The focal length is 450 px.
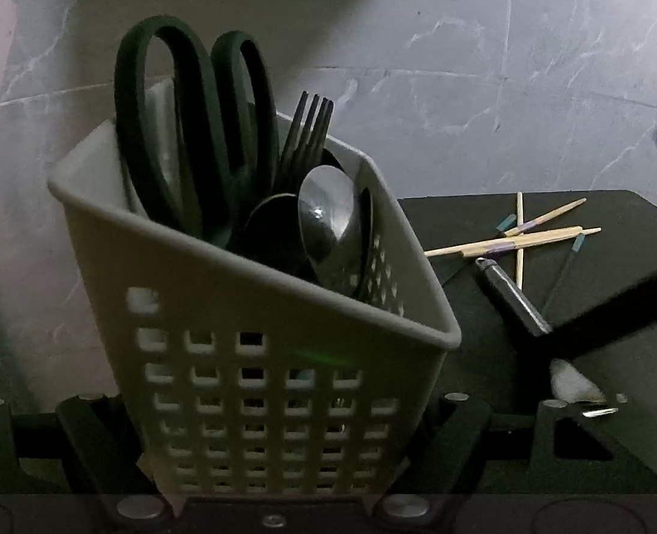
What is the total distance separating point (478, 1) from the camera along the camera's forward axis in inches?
15.70

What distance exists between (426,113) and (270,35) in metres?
0.183

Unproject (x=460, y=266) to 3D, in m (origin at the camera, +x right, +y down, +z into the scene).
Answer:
(0.117, -0.001, 0.391)

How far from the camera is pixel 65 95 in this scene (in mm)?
333

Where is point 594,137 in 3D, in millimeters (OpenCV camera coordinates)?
(381, -178, 542)

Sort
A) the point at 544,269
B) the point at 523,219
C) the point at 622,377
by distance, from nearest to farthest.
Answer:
1. the point at 622,377
2. the point at 544,269
3. the point at 523,219

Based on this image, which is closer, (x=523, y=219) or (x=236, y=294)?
(x=236, y=294)

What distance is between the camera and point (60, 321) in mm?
452

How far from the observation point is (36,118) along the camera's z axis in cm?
33.3

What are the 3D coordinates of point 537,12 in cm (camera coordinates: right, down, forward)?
(25.0, -28.7, 42.1)

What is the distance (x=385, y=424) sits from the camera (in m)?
0.099

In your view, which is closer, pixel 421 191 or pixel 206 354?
pixel 206 354

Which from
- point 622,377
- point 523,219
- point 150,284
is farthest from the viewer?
point 523,219

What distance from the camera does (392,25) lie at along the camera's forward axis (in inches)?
15.41

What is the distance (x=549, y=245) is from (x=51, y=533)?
48.3cm

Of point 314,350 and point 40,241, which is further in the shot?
point 40,241

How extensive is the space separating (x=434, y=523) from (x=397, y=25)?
436 mm

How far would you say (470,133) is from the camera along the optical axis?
0.483m

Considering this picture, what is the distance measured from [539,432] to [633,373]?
28.5cm

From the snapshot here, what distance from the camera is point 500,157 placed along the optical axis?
20.25 inches

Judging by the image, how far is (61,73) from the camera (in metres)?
0.321

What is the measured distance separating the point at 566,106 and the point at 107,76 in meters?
0.529

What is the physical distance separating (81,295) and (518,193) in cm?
54.3
